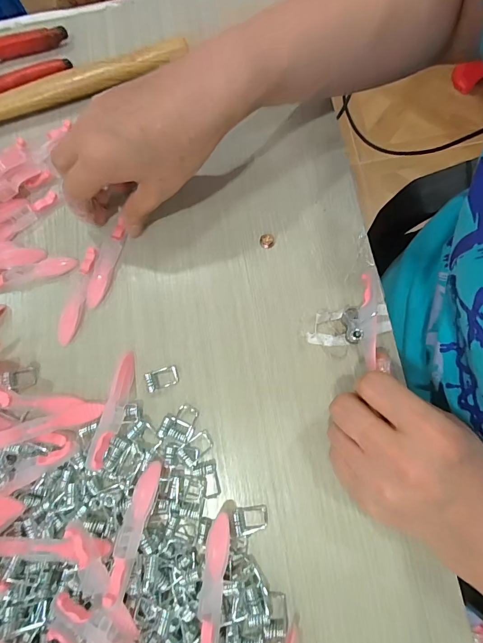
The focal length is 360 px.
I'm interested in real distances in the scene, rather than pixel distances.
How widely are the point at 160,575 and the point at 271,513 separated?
7.7 cm

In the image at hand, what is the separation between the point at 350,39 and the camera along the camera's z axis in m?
0.222

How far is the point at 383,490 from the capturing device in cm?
19.2

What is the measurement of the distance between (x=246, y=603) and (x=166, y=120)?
0.292 m

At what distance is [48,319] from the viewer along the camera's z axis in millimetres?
275

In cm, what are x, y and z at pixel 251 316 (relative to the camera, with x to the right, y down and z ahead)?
(0.7, -0.3, 26.2)

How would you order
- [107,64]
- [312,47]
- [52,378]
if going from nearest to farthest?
[312,47] < [52,378] < [107,64]

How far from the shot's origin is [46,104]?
30.4 cm

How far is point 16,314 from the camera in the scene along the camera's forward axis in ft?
0.914

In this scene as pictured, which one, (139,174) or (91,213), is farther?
(91,213)

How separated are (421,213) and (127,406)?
0.371 m

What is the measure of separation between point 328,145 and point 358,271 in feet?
0.355

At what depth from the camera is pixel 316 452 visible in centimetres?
23.8

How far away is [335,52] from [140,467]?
0.296m

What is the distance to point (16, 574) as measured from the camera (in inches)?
8.89

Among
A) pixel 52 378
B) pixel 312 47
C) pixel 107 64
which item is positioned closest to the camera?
pixel 312 47

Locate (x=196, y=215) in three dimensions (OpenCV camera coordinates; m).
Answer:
(-0.036, -0.084, 0.283)

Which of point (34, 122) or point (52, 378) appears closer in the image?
point (52, 378)

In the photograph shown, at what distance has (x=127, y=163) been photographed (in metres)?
0.211

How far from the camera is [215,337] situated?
26.0cm

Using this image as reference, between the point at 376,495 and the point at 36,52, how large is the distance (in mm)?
450

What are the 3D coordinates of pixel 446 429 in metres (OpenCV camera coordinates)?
(0.103, 0.054, 0.179)

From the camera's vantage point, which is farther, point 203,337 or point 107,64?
point 107,64
